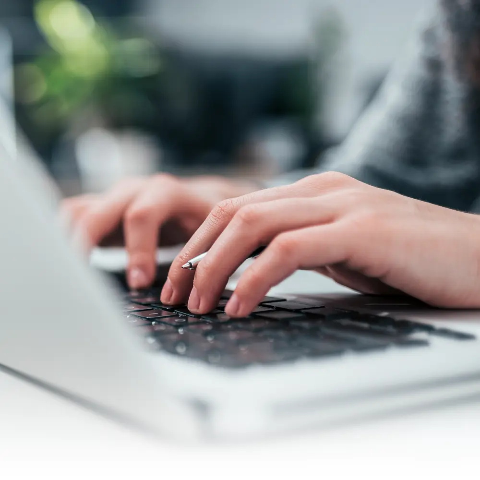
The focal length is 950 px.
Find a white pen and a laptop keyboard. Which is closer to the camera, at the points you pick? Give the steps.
White pen: at (199, 257), depth: about 60.7 cm
Laptop keyboard: at (270, 331), depth: about 52.0 cm
Comparison: 52.0 < 60.7
Closer to the camera: laptop keyboard
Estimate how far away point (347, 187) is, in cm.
61.4
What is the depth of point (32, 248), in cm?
45.7
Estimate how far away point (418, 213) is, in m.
0.595
